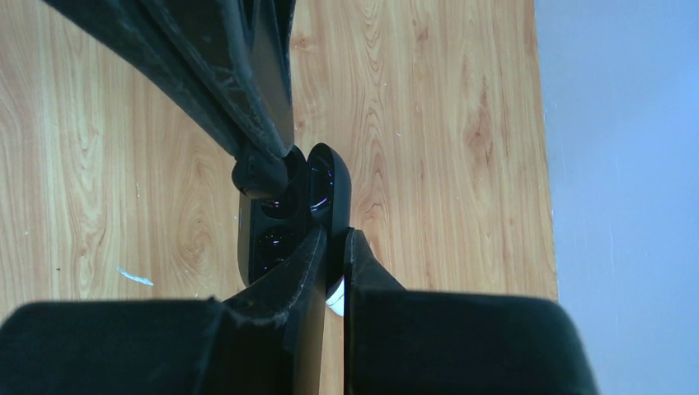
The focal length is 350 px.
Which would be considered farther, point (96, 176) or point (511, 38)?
point (511, 38)

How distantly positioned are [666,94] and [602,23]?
0.136 metres

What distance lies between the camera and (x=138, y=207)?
0.318 m

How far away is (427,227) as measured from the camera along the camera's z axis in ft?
1.524

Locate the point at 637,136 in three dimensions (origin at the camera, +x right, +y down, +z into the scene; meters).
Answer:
(0.391, -0.080, 0.469)

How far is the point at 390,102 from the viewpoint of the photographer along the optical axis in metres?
0.446

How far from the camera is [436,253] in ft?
1.540

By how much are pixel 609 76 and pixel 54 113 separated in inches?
25.78

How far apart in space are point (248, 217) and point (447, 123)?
0.402 m

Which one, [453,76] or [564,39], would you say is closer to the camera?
[453,76]

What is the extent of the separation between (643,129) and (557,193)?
0.480ft

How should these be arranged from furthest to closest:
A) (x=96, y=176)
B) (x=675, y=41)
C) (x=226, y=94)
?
(x=675, y=41) → (x=96, y=176) → (x=226, y=94)

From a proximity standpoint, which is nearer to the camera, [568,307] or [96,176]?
[96,176]

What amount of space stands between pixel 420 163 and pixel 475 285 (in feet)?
0.632

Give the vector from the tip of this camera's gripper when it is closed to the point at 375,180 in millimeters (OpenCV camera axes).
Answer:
(42, -36, 283)

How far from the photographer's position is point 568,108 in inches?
21.51

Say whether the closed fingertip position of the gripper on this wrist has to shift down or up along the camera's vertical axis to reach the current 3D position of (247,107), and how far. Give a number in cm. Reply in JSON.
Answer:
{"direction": "up", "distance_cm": 3.7}

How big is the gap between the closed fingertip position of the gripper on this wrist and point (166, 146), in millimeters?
252

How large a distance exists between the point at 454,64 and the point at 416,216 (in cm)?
22.4

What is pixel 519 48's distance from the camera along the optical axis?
561 mm

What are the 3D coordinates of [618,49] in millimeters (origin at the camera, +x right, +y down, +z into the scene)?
(375, -201, 482)

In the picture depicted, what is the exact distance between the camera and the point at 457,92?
1.636 ft

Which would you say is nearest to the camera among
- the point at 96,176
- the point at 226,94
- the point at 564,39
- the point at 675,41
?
the point at 226,94

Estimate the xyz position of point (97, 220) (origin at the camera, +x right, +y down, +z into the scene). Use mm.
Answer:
(-215, 21, 304)

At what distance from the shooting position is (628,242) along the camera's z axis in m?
0.486

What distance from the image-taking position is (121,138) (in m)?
0.315

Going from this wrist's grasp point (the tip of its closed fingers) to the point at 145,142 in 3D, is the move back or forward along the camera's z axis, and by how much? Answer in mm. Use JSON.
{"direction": "forward", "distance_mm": 174}
